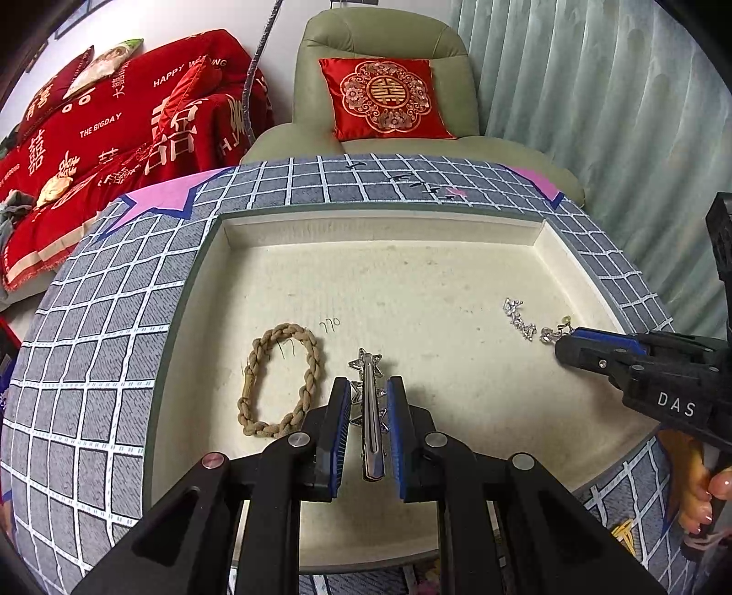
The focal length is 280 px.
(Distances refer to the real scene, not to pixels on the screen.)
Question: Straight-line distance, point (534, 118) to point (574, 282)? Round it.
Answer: 41in

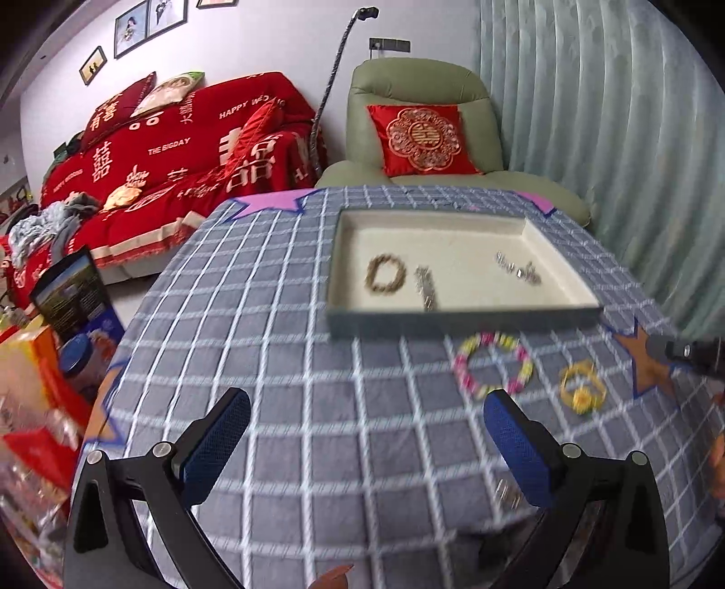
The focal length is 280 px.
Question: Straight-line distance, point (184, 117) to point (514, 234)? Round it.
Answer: 69in

